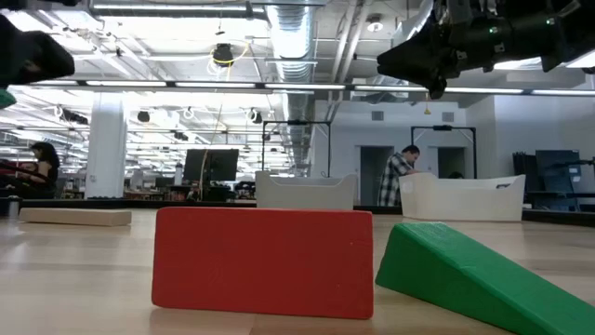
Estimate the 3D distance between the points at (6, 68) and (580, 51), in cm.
63.4
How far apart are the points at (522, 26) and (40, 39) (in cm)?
50.5
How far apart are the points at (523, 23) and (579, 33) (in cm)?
6.7
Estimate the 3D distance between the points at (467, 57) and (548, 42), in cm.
9.0
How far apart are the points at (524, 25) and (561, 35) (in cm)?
4.1
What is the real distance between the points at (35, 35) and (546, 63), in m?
0.553
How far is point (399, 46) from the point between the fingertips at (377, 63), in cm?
3.8
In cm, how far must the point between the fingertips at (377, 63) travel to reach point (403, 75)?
4.1
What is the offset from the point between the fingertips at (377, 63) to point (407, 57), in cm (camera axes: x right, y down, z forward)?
2.8, 0.5, -3.9
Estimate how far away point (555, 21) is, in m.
0.347
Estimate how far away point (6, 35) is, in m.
0.226
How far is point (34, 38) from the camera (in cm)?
27.0
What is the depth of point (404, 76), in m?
0.427
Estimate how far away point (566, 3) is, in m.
0.358
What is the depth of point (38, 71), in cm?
29.2
